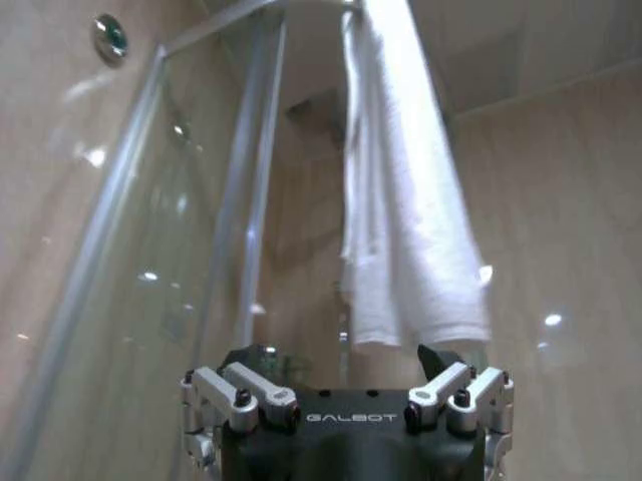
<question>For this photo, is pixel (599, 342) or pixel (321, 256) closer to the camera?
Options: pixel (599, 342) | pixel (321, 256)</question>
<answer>pixel (599, 342)</answer>
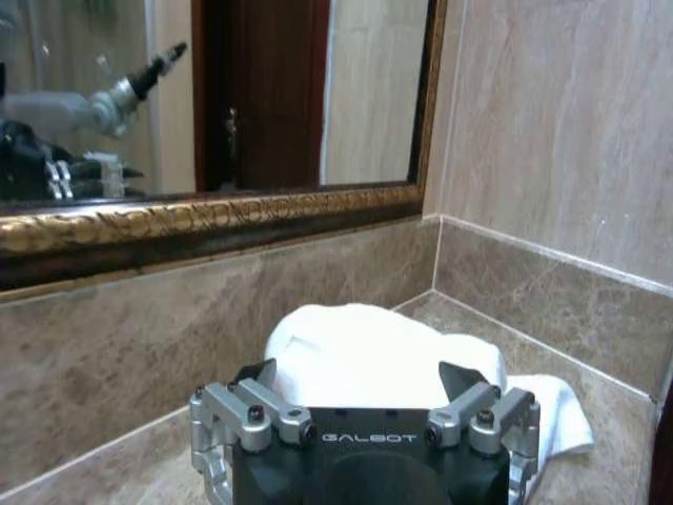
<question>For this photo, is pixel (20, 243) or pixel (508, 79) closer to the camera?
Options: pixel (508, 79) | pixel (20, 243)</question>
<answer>pixel (20, 243)</answer>
